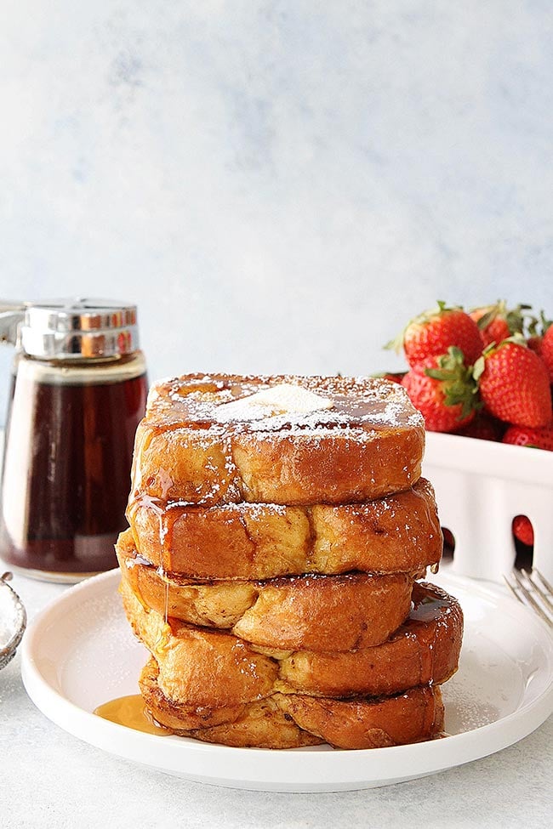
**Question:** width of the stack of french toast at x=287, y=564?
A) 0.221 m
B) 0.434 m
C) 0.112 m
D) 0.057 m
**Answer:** C

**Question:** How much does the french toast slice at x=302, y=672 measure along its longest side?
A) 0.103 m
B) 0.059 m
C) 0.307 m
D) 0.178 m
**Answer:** A

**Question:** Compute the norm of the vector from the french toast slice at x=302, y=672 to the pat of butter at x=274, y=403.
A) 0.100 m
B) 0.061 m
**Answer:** A

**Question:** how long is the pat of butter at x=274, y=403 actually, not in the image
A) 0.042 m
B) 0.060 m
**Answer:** A

